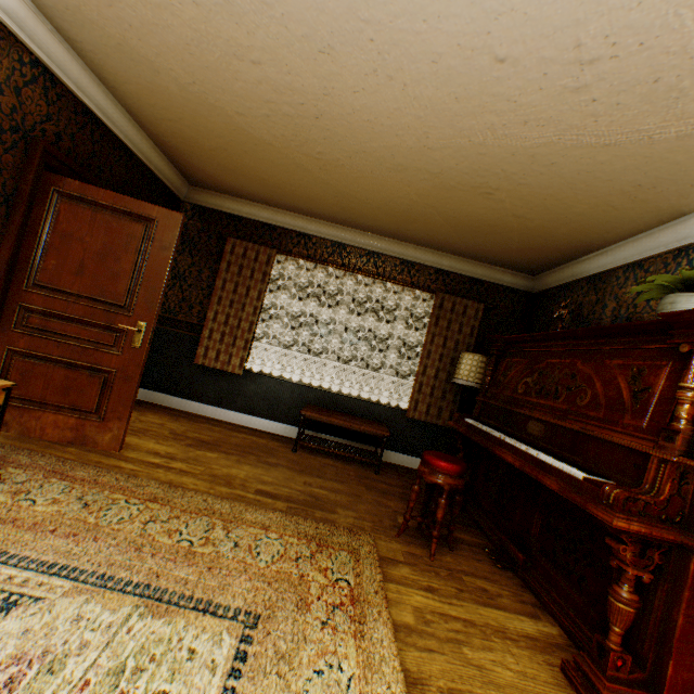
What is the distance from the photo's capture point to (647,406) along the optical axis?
2.01 metres

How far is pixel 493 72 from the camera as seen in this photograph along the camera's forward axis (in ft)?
6.77

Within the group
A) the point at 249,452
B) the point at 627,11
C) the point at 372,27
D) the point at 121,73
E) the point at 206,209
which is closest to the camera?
the point at 627,11

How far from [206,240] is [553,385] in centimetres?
484

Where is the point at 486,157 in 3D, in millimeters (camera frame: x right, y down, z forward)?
(1137, -1544, 2832)

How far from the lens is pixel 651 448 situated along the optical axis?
1845mm

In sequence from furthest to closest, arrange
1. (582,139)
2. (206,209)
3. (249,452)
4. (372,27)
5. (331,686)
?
(206,209) > (249,452) > (582,139) > (372,27) > (331,686)

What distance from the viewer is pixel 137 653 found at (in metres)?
1.34

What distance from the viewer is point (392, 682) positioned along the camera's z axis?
58.8 inches

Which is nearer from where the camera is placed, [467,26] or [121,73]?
[467,26]

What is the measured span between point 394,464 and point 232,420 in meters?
2.46

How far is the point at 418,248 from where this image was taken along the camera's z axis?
16.9 feet

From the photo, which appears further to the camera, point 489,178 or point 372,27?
point 489,178

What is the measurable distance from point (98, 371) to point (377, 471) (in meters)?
3.23

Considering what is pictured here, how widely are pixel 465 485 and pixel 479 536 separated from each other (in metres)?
0.78

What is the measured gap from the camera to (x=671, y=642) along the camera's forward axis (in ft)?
5.40

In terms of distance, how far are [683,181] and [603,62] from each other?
4.39 feet

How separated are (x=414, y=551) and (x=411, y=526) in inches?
17.2

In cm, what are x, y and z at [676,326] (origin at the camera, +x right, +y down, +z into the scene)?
(181, -11, 190)

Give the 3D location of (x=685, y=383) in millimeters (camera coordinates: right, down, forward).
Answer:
(1739, 186, 1780)

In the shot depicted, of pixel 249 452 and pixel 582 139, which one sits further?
pixel 249 452

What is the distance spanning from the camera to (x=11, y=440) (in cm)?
284

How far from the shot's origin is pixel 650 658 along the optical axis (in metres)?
1.70
